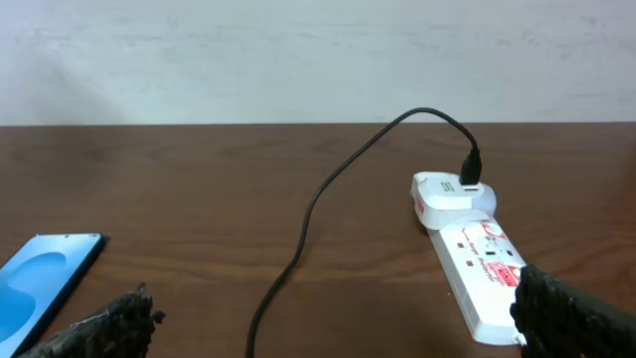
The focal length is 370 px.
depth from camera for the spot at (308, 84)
585 millimetres.
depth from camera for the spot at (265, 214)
406 millimetres.
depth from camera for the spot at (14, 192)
442 millimetres.
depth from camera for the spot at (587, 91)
589 millimetres.
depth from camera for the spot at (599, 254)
352 millimetres.
